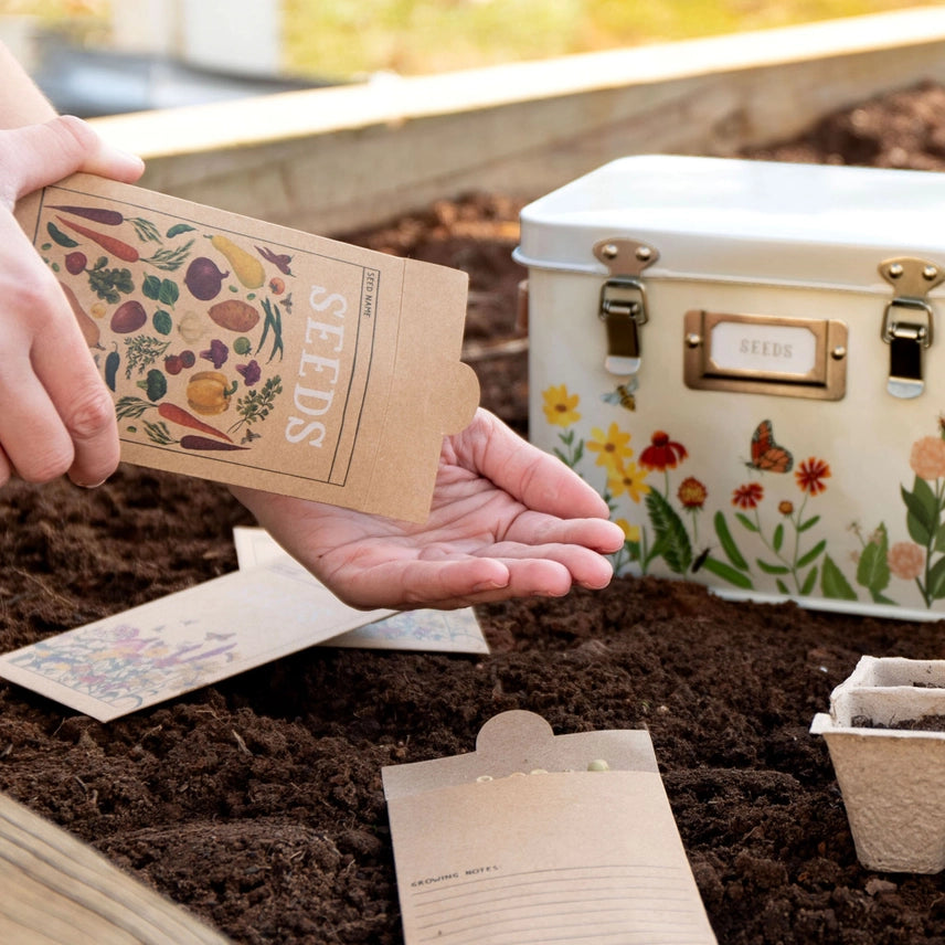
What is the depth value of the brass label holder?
768 millimetres
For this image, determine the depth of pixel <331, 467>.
661 millimetres
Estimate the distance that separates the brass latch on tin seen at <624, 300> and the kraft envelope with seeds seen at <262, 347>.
176 millimetres
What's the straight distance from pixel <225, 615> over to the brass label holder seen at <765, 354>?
226 millimetres
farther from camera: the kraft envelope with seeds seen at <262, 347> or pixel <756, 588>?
Pixel <756, 588>
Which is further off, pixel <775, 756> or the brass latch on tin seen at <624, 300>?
The brass latch on tin seen at <624, 300>
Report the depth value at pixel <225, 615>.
750 millimetres
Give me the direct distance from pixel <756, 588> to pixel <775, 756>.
145 millimetres
